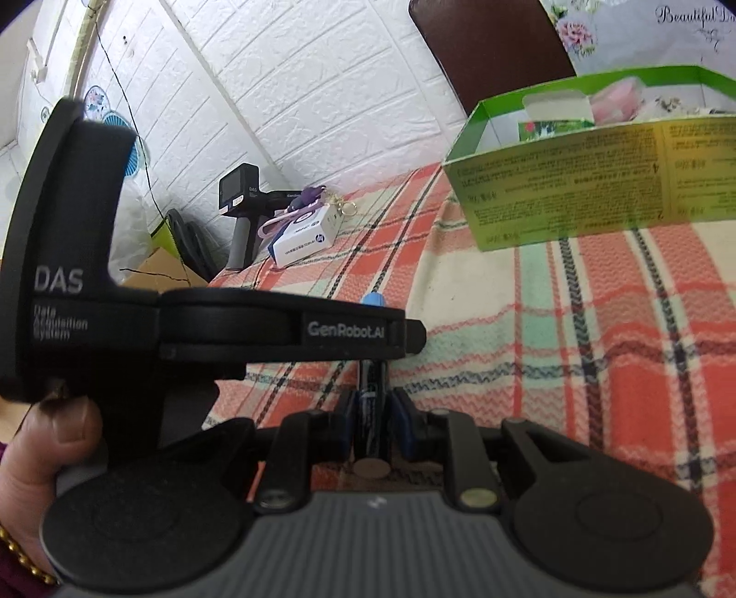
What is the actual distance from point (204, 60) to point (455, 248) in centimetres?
62.3

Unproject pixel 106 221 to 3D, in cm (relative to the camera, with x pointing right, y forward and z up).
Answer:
(-7.6, 7.1, 2.7)

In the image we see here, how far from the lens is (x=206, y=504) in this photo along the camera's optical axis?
50 millimetres

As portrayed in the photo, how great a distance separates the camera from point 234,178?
1.669 feet

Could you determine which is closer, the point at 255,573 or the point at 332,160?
the point at 255,573

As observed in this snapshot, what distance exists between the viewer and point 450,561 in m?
0.041

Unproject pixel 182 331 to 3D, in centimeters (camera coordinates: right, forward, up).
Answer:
(-4.6, 7.2, -0.3)

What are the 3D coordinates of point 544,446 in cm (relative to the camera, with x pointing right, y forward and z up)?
(4.3, 7.7, -3.4)

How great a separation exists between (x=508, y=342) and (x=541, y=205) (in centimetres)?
9.1

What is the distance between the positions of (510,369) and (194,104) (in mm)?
748

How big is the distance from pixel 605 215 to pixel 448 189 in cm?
20.6

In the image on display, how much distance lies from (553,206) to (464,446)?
0.536 ft

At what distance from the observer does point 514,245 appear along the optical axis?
210mm

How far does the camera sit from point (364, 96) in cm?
44.7

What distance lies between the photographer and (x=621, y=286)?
13.7 cm

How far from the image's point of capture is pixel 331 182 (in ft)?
1.911

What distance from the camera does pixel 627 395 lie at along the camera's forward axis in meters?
0.102

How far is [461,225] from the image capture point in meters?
0.270

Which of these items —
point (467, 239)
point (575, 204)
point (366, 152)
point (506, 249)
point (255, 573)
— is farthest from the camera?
point (366, 152)

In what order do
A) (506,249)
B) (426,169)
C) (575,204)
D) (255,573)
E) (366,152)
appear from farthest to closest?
(366,152) > (426,169) > (506,249) > (575,204) > (255,573)

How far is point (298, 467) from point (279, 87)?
0.604 meters

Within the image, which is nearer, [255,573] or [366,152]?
[255,573]

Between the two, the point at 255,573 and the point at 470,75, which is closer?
the point at 255,573
